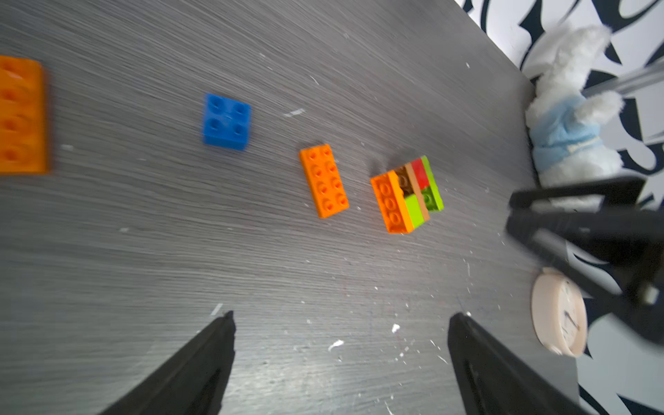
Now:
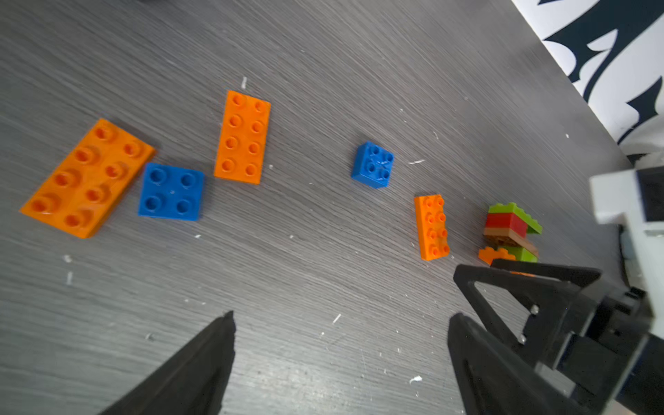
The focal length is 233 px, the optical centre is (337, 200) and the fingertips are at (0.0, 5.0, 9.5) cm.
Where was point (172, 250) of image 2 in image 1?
out of view
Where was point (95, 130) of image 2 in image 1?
out of view
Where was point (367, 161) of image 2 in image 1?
[207, 116]
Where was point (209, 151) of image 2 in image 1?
out of view
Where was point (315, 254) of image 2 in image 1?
[167, 243]
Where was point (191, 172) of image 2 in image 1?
out of view
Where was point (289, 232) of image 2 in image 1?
[119, 224]
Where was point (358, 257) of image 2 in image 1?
[234, 234]
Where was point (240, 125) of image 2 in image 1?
out of view
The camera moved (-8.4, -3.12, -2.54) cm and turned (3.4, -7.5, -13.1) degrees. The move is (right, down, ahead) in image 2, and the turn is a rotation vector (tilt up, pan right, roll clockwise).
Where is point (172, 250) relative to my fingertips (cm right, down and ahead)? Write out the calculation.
Match in image 1: out of view, so can't triangulate
Estimated depth ≈ 16.2 cm
Right of the camera ≈ -11.6 cm
Down from the camera ≈ 3.3 cm
Offset = (right, down, depth) - fingertips = (-11.6, 3.3, 16.2) - (0.0, 5.0, 9.5) = (-11.6, -1.7, 6.7) cm
Between the fingers? no
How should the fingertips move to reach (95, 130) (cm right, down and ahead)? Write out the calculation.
Match in image 1: out of view, so can't triangulate
Estimated depth ≈ 14.1 cm
Right of the camera ≈ -14.8 cm
Down from the camera ≈ -4.0 cm
Offset = (right, down, depth) - fingertips = (-14.8, -4.0, 14.1) - (0.0, 5.0, 9.5) = (-14.8, -9.0, 4.6) cm
Between the fingers? no
